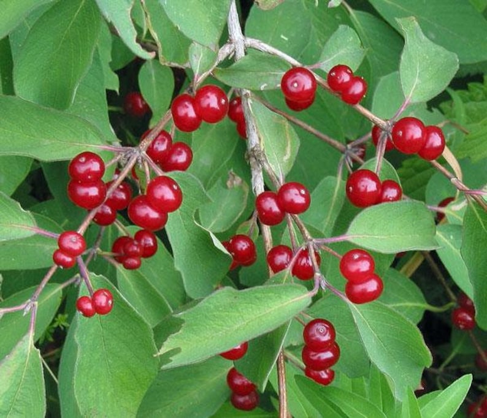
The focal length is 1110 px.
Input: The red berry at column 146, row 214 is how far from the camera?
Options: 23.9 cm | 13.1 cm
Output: 23.9 cm
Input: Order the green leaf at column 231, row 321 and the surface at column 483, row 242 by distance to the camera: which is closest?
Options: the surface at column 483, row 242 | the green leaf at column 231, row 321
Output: the green leaf at column 231, row 321
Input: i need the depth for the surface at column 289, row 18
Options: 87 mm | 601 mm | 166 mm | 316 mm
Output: 316 mm
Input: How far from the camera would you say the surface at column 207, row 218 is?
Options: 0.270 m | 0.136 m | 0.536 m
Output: 0.270 m
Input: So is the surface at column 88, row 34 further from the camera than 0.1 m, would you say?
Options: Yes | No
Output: Yes
